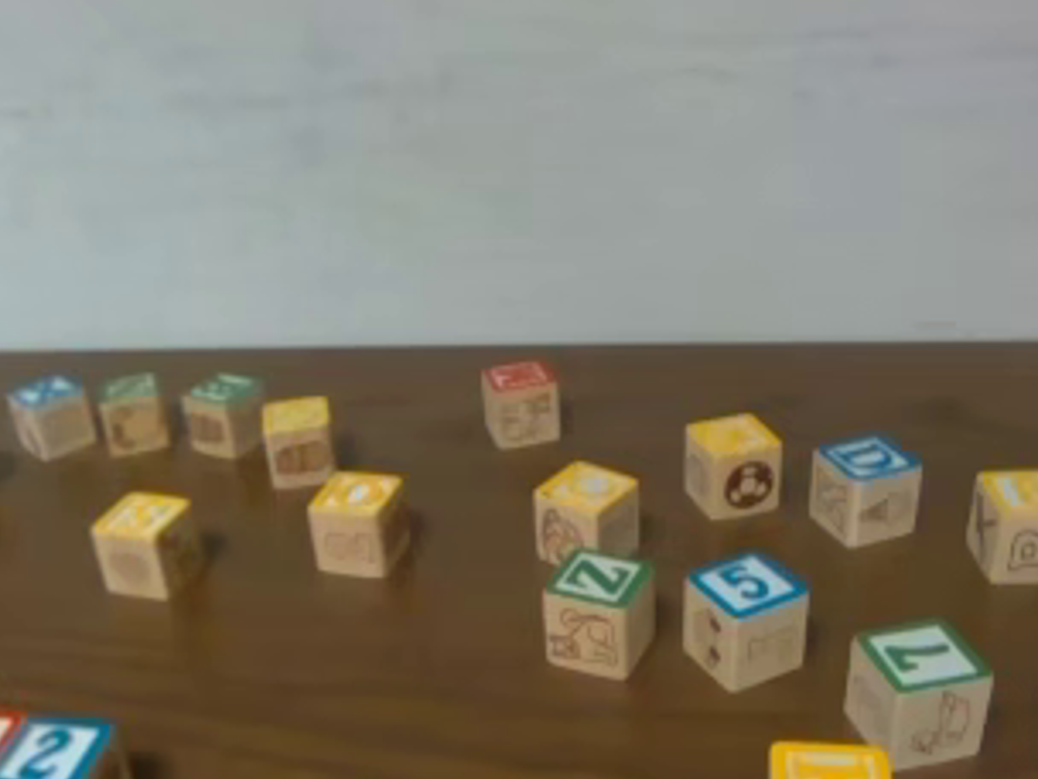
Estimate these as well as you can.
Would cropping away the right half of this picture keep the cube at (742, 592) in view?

no

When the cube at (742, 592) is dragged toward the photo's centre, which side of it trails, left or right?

right

